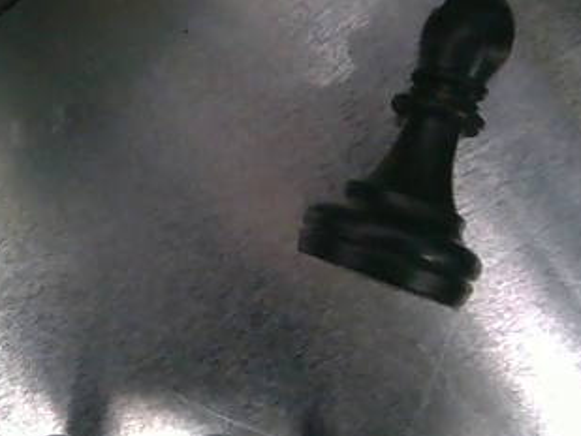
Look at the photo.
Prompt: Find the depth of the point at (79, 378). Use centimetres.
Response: approximately 9.9 centimetres

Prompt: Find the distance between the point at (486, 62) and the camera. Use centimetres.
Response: approximately 8.2 centimetres

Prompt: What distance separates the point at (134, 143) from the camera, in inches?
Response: approximately 3.7 inches

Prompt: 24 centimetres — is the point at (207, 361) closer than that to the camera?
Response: yes

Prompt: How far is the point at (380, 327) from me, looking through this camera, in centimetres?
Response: approximately 9.7 centimetres

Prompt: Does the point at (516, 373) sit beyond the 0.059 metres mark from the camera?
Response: yes

